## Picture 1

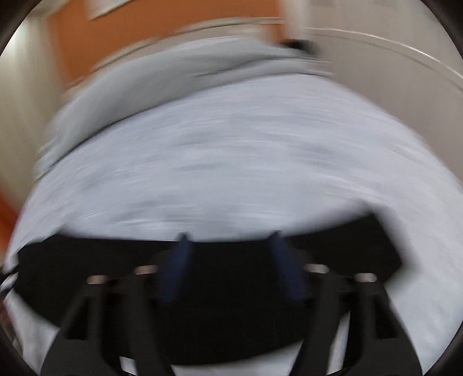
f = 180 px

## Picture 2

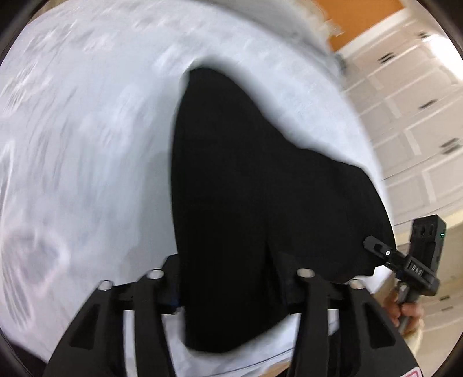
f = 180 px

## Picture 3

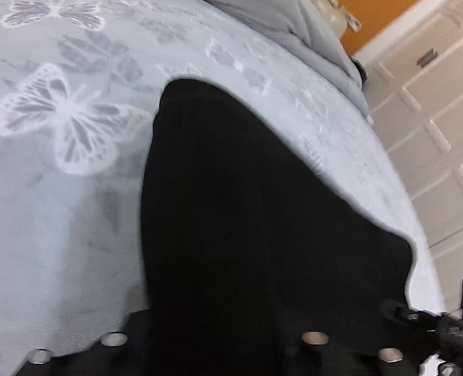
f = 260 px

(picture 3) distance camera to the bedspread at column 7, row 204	91 mm
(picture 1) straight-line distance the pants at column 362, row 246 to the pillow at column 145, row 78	872 mm
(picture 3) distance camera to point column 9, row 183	97 mm
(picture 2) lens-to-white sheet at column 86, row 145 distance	113 mm
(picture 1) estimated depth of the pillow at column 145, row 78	593 mm
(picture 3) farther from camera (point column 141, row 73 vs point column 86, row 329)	point column 141, row 73
